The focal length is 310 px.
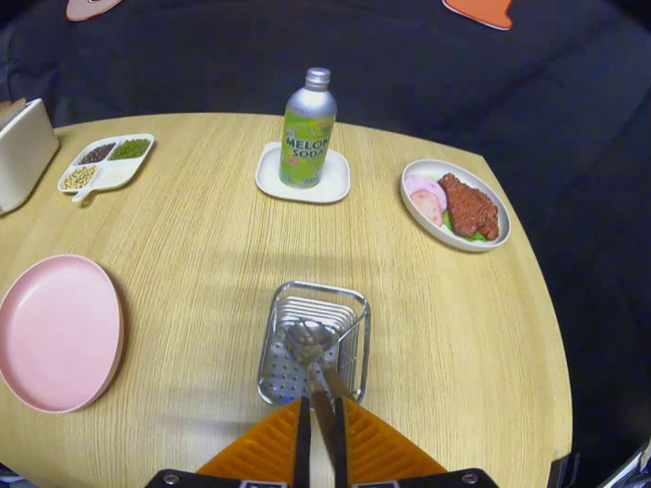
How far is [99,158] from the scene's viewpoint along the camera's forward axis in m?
0.42

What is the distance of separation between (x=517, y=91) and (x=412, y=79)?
0.826 feet

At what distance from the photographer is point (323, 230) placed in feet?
1.31

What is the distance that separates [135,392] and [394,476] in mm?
280

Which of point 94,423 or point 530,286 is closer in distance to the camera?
point 94,423

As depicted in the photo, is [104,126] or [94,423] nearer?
[94,423]

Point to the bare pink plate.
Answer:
(59,332)

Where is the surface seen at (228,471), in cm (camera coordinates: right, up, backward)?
(-3.1, -8.1, -6.6)

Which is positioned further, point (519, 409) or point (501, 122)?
point (501, 122)

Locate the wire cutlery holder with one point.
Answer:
(315, 342)

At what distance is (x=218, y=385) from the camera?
9.91 inches

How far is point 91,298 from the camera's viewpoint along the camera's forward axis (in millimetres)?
272

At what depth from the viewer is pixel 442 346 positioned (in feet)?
1.03

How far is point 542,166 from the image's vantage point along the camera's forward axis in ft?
1.87

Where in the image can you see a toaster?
[6,159]

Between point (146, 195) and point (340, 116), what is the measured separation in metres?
0.47

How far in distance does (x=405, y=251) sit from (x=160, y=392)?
1.151 feet

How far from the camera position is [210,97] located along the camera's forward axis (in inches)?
23.94

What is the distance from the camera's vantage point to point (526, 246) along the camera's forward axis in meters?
0.46

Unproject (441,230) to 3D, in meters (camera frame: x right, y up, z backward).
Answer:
(0.159, 0.024, -0.402)

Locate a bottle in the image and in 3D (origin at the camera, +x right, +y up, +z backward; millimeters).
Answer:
(309,130), at (-18, 155, -339)

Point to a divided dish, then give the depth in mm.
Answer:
[106, 166], 401 mm

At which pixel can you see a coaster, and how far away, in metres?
(332,187), 0.450 metres
